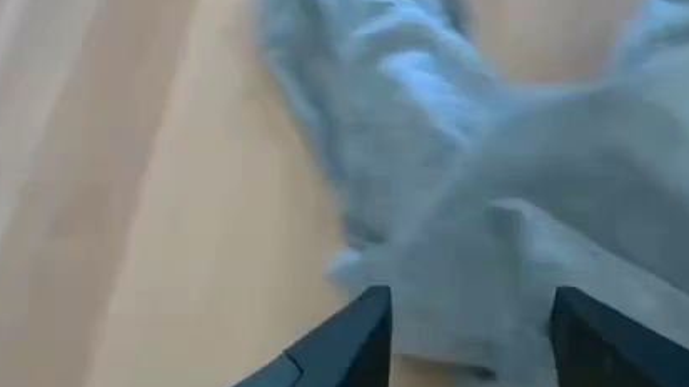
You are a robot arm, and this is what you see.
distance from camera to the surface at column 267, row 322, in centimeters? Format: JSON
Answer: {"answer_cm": 19.1}
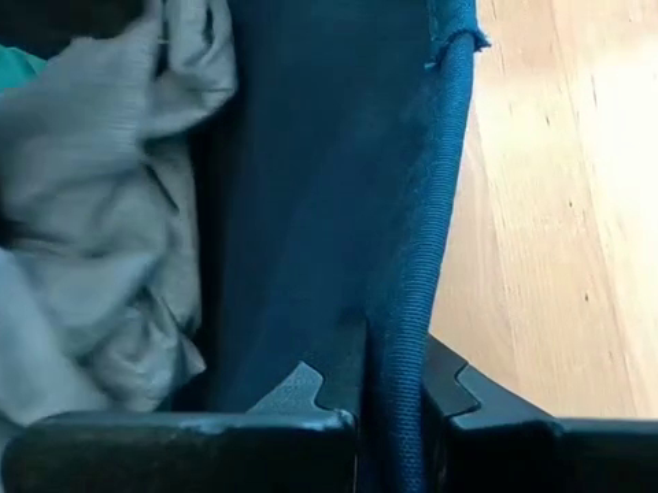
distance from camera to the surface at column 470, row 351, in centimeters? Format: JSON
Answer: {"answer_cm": 21.9}
